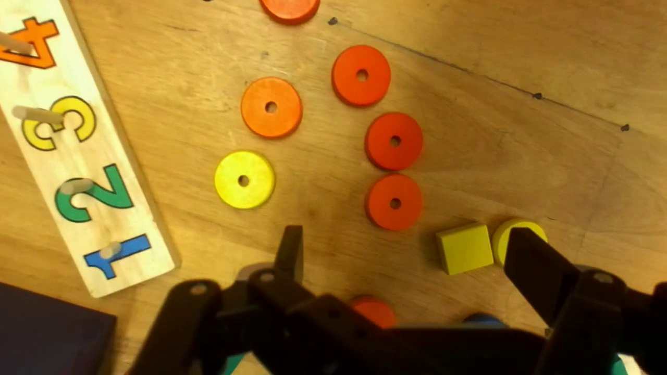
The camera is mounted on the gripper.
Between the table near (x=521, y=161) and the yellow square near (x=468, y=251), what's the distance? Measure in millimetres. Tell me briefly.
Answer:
Close to 72 millimetres.
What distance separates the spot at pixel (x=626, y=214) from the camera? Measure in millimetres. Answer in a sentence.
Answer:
The spot at pixel (x=626, y=214) sits about 270 millimetres away.
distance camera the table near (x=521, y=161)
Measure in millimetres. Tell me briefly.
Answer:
259 millimetres.
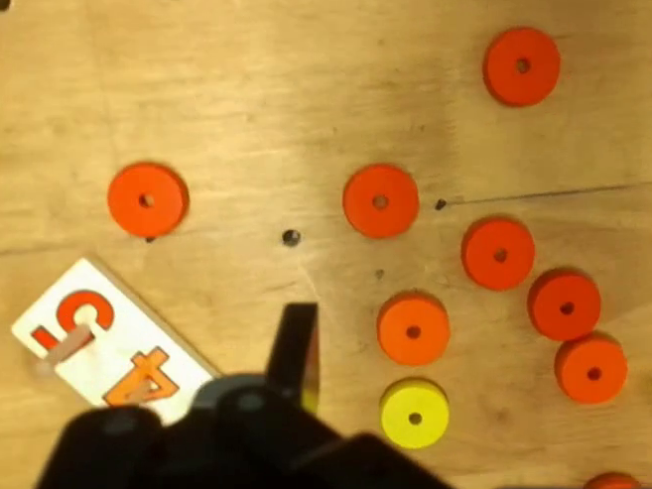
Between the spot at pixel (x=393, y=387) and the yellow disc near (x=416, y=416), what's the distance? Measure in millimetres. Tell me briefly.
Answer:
Close to 21 millimetres.
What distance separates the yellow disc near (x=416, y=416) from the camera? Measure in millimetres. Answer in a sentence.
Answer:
The yellow disc near (x=416, y=416) sits about 387 millimetres away.
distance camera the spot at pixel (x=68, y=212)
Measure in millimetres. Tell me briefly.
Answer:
369 millimetres.
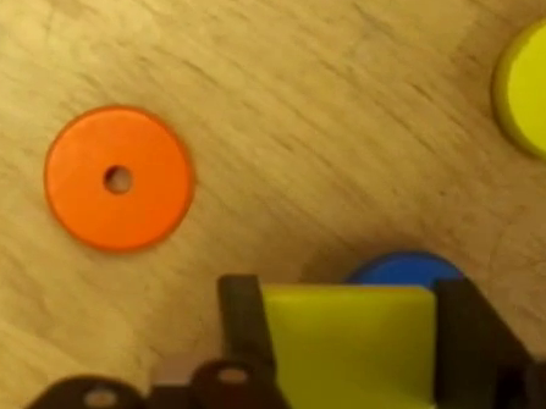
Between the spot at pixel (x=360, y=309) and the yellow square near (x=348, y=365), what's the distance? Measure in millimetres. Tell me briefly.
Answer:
Close to 11 millimetres.
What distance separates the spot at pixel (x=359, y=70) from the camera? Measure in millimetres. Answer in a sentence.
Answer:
The spot at pixel (x=359, y=70) sits about 232 millimetres away.
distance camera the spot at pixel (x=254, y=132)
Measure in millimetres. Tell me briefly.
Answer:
232 millimetres.
